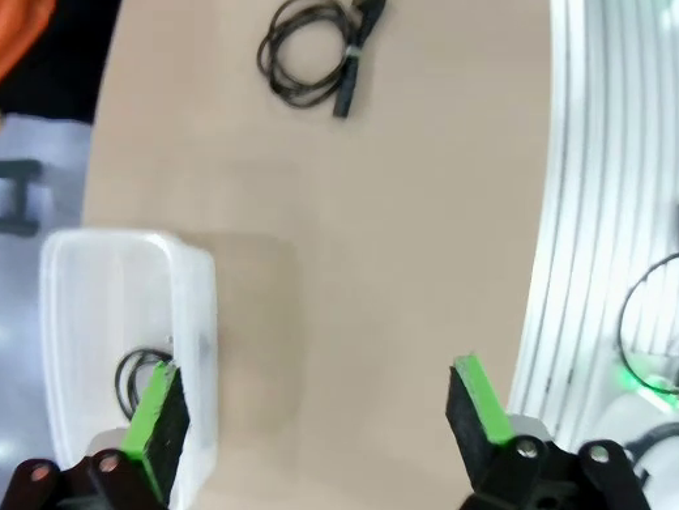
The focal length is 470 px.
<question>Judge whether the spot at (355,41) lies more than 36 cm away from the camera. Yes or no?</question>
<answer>yes</answer>
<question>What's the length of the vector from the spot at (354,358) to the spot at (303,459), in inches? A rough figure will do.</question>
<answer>around 6 in</answer>
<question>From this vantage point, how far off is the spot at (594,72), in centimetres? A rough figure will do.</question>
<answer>around 58 cm</answer>
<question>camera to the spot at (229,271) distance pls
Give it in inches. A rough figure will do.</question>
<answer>around 22 in</answer>
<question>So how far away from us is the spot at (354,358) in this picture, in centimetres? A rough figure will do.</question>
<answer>around 53 cm</answer>
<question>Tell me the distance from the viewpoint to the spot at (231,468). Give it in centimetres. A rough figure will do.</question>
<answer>around 57 cm</answer>
